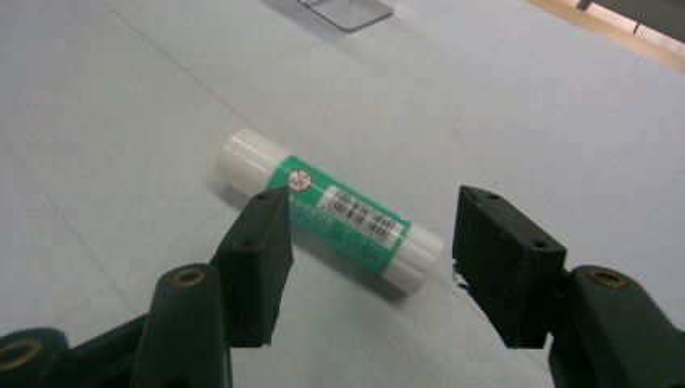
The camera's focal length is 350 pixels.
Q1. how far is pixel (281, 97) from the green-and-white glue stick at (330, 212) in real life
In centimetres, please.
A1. 9.8 centimetres

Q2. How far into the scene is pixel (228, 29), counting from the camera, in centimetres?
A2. 23.6 centimetres

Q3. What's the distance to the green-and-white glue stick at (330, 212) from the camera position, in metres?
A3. 0.135 metres

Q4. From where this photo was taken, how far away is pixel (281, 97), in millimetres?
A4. 204 millimetres

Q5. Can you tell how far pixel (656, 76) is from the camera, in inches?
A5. 11.0 inches

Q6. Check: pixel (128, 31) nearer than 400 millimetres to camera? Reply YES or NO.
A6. YES

